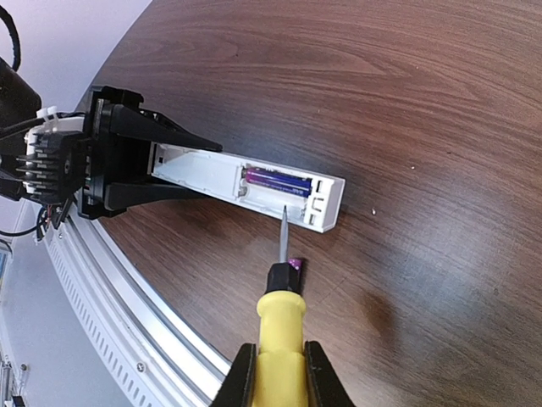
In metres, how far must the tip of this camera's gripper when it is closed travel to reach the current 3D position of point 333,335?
0.10

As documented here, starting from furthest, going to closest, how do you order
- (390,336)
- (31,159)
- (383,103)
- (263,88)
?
(263,88)
(383,103)
(390,336)
(31,159)

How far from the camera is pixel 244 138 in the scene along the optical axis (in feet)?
0.85

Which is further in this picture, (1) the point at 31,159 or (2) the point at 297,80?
(2) the point at 297,80

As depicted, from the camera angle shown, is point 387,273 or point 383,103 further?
point 383,103

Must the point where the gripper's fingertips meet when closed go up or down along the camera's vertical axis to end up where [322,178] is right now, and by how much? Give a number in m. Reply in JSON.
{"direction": "up", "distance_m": 0.067}

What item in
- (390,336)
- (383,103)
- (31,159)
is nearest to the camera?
(31,159)

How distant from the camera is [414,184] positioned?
0.18 meters

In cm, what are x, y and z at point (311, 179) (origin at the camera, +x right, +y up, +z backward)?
(1.9, 1.2, -15.2)

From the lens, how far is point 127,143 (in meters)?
0.20

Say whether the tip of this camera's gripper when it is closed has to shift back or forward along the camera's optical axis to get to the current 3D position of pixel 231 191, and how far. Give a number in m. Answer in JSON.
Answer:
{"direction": "forward", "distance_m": 0.084}

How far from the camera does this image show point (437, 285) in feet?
0.51

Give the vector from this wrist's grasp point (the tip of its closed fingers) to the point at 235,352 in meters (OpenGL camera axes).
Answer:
(-0.033, -0.062, -0.109)

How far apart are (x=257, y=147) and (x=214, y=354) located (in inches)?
7.09

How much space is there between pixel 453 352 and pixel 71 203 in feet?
1.70

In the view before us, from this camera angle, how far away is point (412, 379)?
0.14 metres

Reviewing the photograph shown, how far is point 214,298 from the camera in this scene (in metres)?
0.22

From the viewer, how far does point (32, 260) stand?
418 millimetres

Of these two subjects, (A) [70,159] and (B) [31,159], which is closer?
(B) [31,159]

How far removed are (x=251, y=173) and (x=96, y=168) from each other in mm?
113

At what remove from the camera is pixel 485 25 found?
0.18m

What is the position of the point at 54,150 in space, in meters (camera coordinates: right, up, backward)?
(-0.103, 0.024, -0.106)

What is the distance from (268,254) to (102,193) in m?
0.13

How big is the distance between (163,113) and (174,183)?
17.3 cm

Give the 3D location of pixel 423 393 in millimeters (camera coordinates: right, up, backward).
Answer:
(94, -122, -137)

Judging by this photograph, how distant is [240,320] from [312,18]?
1.021ft

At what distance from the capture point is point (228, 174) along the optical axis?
0.581ft
